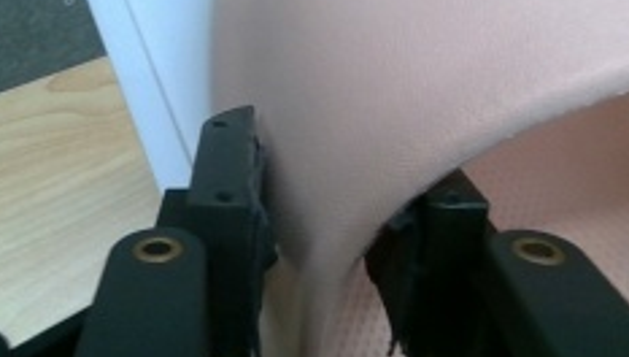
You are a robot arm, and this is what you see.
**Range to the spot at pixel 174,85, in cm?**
The spot at pixel 174,85 sits about 14.4cm away.

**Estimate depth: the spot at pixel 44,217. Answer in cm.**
About 29.8cm from the camera.

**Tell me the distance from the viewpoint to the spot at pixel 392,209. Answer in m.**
Its depth is about 0.085m.

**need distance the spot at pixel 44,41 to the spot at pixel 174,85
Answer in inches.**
approx 38.7in

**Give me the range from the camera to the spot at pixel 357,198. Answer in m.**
Its depth is about 0.086m.

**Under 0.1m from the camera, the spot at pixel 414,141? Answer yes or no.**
Yes

